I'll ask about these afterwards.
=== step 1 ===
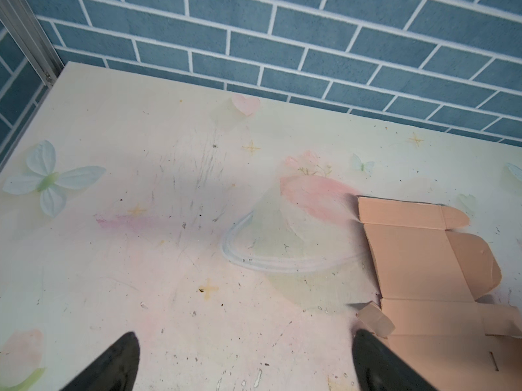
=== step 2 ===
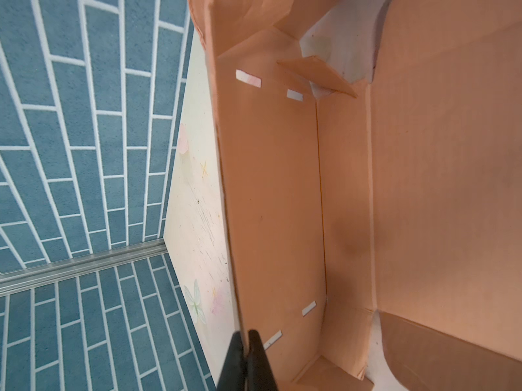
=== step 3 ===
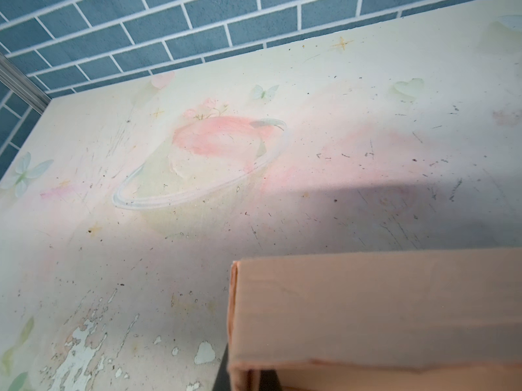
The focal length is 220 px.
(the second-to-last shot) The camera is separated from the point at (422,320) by 0.130 m.
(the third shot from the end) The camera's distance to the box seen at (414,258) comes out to 0.341 m.
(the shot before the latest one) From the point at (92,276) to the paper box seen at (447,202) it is 0.683 m.
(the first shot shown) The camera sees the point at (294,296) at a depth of 0.278 m.
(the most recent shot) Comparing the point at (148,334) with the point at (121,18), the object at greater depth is the point at (121,18).
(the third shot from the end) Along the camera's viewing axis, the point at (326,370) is 0.247 m out.
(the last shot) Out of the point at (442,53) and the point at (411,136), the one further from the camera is the point at (442,53).
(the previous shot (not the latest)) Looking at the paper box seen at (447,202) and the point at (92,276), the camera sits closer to the paper box seen at (447,202).
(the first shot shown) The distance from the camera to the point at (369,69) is 0.404 m.
